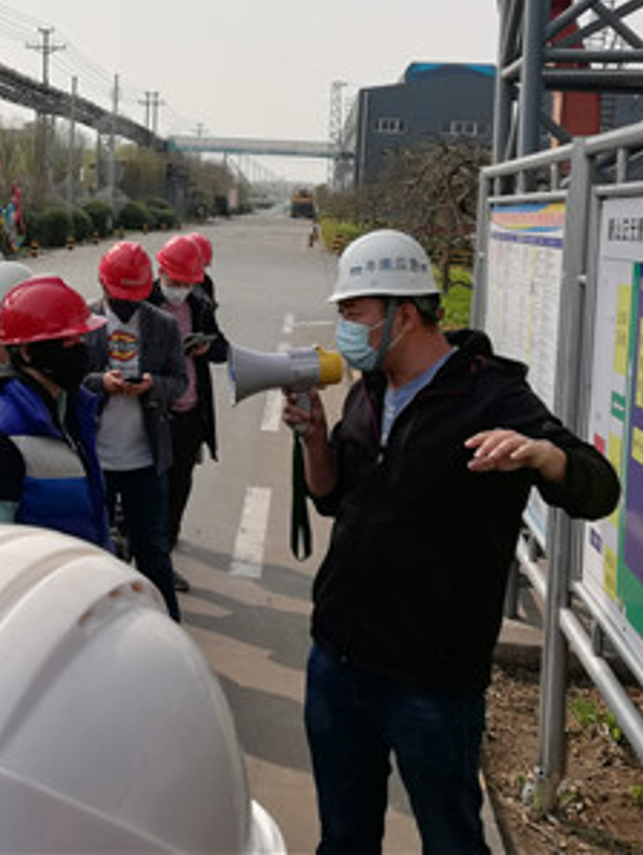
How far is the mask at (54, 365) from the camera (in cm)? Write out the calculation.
Edges: (27, 363), (88, 363)
True size ≈ 16.2 cm
Apparent size = 88 - 27 = 61 px
Focal length ≈ 1230 px
Depth = focal length × true size / apparent size = 1230 × 16.2 / 61 = 326.7 cm
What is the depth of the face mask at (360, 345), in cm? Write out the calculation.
Edges: (343, 319), (368, 371)
True size ≈ 13.8 cm
Apparent size = √((368 - 343)² + (371 - 319)²) = 58 px
Depth = focal length × true size / apparent size = 1230 × 13.8 / 58 = 292.7 cm
